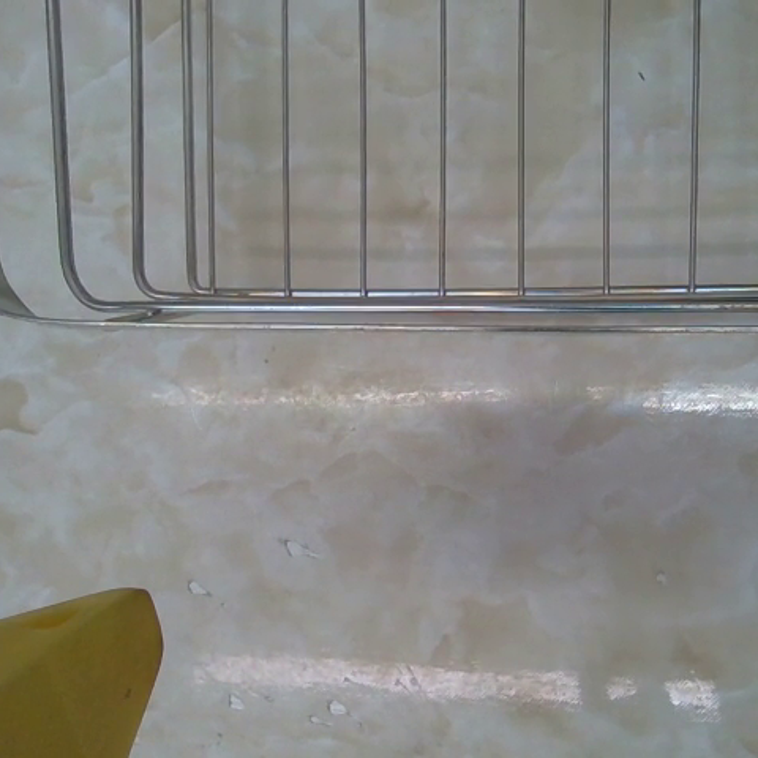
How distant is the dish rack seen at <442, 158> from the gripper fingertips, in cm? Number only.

20.4

